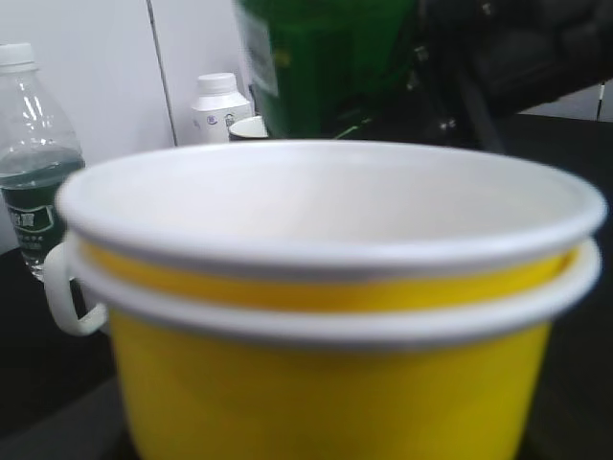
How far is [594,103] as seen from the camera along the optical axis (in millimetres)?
657

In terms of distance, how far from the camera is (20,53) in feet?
1.044

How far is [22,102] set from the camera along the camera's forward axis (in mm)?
327

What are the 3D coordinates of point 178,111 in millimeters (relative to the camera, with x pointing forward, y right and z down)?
(528, -143, -115)

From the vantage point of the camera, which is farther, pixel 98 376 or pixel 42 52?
pixel 42 52

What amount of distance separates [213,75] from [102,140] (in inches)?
4.97

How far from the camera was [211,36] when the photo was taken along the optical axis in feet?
1.771

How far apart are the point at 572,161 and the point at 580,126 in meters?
0.145

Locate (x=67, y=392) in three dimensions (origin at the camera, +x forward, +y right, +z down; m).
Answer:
(0.252, -0.127, 0.094)

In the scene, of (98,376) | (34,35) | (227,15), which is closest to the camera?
(98,376)

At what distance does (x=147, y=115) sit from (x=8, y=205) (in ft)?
0.634

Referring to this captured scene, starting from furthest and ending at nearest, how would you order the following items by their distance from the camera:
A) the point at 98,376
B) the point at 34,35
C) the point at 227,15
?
the point at 227,15 > the point at 34,35 > the point at 98,376

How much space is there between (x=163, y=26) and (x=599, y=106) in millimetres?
575

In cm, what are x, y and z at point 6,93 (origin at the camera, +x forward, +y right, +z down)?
(32.5, -20.5, -8.2)

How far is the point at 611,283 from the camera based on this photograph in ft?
1.016

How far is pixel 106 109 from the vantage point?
18.21 inches

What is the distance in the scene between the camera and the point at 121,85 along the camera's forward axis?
0.469 m

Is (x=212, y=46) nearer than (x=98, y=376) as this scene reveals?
No

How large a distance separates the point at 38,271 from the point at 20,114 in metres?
0.115

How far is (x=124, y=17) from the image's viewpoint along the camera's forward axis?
0.456 m

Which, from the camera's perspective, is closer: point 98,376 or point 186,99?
point 98,376

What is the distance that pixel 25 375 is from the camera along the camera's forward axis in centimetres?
26.6

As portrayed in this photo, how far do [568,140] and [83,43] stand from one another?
0.544 meters
